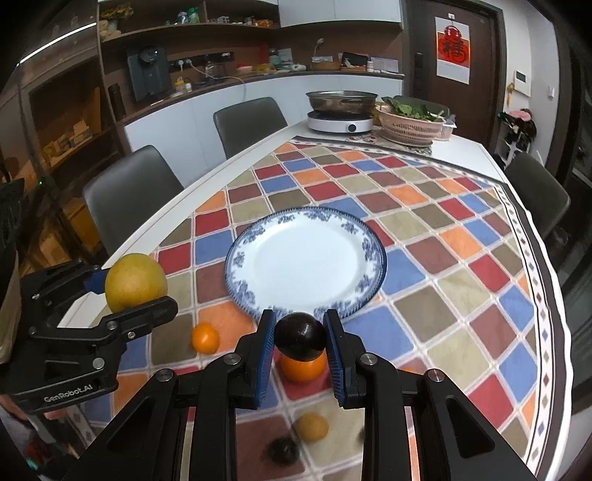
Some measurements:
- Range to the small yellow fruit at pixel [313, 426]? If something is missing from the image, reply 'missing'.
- 151 millimetres
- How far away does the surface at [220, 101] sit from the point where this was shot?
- 1013 millimetres
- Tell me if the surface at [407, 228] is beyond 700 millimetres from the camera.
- no
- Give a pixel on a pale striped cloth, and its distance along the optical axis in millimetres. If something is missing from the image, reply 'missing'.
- missing
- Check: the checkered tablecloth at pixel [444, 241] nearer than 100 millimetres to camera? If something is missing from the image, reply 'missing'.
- no
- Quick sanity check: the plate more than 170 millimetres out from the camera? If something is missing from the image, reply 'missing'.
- yes
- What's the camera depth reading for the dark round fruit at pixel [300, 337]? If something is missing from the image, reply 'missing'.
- 102 millimetres
